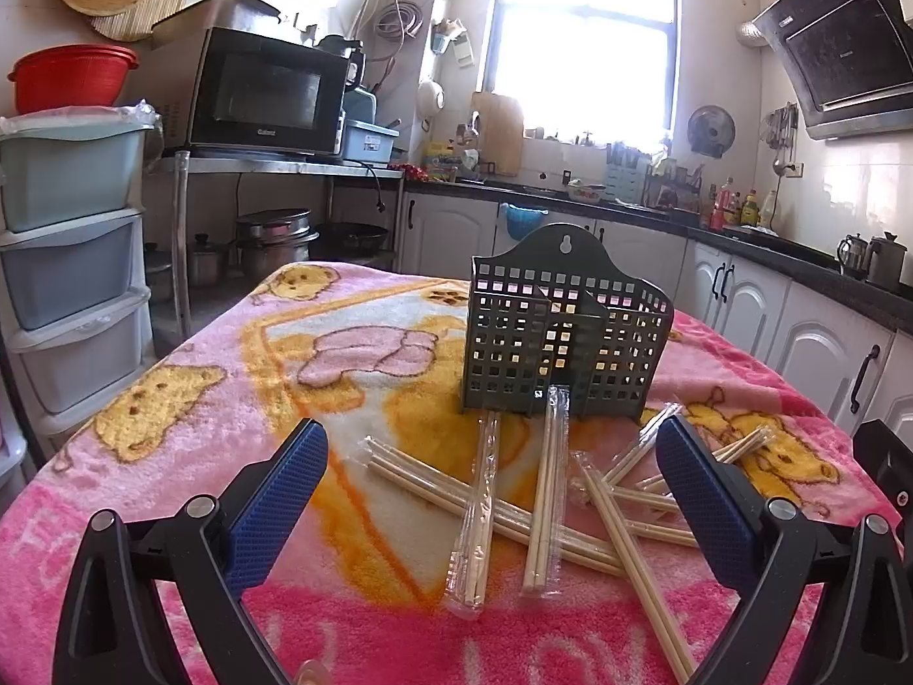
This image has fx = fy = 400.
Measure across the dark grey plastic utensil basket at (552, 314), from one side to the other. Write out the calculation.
True size ≈ 14.9 cm
Edge pixels: (565, 385), (578, 227)
Size in pixels = √((578 - 565)² + (385 - 227)²) = 159 px
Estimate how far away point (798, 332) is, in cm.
71.0
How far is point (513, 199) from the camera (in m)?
1.620
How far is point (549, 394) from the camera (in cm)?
34.2
